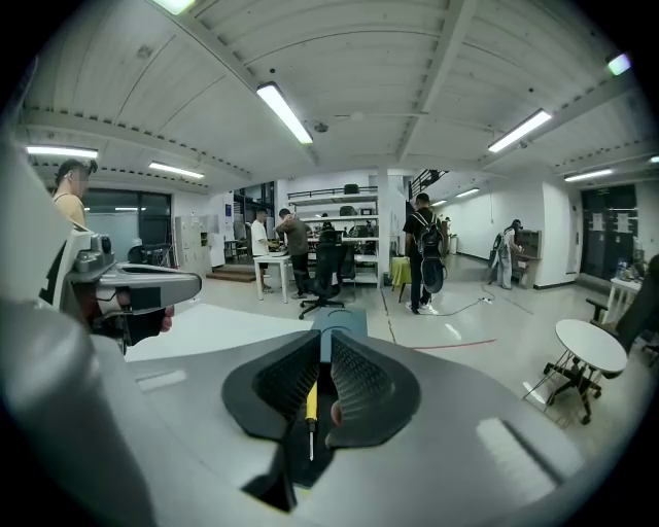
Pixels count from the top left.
Pixel (214, 240) and the teal container at (339, 321): which of them is farther from the lens? pixel (214, 240)
Give me the depth of pixel (341, 210). 3.11 meters
Pixel (394, 266) — depth? 2.47 meters
Give the depth of pixel (370, 115) relative to the camera. 1.69 meters
